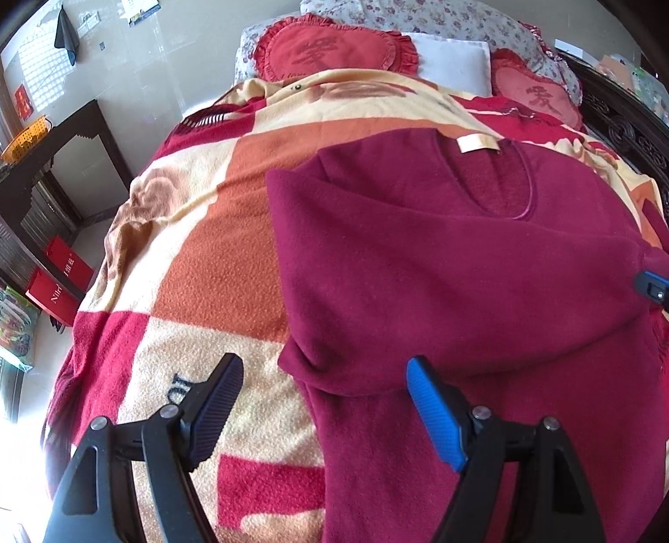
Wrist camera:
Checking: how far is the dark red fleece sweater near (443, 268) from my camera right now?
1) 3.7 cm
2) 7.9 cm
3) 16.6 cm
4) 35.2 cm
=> 3
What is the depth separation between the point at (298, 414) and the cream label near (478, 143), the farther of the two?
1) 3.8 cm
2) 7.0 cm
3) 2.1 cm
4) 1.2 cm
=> 2
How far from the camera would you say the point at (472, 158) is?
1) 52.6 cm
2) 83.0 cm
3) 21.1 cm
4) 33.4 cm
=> 3
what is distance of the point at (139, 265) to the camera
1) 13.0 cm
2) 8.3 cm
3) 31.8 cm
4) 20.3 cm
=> 4
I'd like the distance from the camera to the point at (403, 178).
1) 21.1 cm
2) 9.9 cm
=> 1
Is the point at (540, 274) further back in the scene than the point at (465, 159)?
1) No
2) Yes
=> 1
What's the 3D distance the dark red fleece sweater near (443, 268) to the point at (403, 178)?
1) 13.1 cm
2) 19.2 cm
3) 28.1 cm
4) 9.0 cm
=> 4
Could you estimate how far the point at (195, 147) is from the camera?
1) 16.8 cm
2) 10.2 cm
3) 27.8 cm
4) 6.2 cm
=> 3
